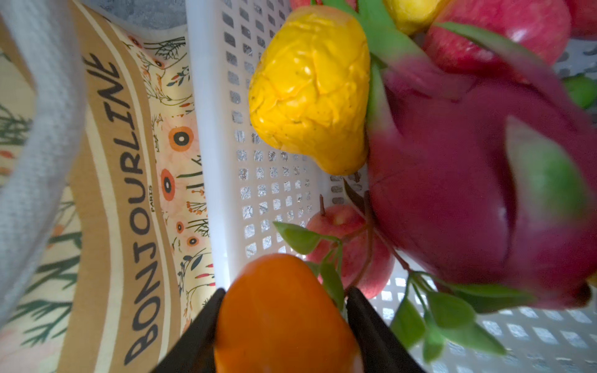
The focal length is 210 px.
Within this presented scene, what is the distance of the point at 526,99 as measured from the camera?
0.246 feet

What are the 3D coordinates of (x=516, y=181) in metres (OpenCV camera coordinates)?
(0.069, 0.000, 0.063)

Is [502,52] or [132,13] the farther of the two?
[132,13]

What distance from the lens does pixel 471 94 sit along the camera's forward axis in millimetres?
83

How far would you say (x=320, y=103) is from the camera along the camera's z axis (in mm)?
85

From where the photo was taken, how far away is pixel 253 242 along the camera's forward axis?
122 millimetres

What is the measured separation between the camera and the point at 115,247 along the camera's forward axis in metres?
0.130

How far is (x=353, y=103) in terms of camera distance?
0.090 metres

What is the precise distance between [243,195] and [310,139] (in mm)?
49

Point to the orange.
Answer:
(281,320)

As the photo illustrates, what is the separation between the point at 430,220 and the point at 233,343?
0.282 feet

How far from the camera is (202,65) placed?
0.356ft

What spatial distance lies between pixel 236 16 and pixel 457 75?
0.122 metres

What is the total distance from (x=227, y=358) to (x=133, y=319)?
116mm

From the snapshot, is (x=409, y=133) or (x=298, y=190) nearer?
(x=409, y=133)

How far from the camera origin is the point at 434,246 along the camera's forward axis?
0.089 metres

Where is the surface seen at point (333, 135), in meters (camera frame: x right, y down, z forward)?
(0.022, -0.020, 0.099)

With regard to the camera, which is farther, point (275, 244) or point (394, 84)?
point (275, 244)

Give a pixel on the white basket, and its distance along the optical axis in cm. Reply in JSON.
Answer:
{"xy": [206, 129], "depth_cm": 10.9}
